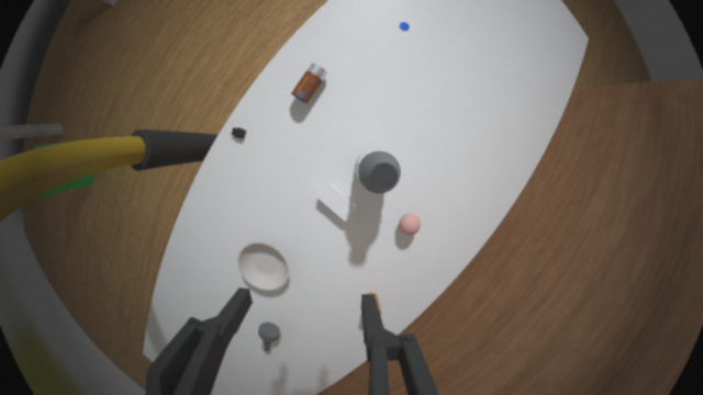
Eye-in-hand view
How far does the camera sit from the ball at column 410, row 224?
0.38 meters
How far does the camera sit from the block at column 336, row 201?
0.38 meters
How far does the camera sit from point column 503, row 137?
0.39 meters
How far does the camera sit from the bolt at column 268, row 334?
0.41 meters
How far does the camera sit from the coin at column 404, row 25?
0.34 meters
